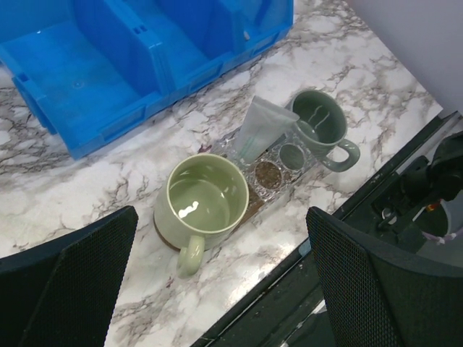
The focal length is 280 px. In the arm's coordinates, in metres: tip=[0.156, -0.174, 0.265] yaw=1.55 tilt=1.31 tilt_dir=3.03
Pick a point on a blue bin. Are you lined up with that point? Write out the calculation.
Blue bin: at (95, 65)
Going straight down, the gripper lands at: (176, 262)
Offset right in the picture ~ -0.144 m
Offset up in the picture ~ 0.299 m
Picture right, in the arm's axes = (cos(yaw), sin(yaw)) = (cos(1.55), sin(1.55)) = (0.021, 1.000)
Picture up, in the arm's axes = (-sin(yaw), cos(yaw)) = (-1.000, 0.021)
Move = offset right * picture right + offset up * picture up = -0.144 * (0.021, 1.000) + 0.299 * (-1.000, 0.021) = (-0.302, -0.138) m
New position = tip + move = (0.156, -0.174) + (-0.302, -0.138) = (-0.146, -0.312) m
Distance to move = sqrt((-0.302)**2 + (-0.138)**2) = 0.332 m
Lined up (within 0.02 m)? 0.332 >= 0.02, so no
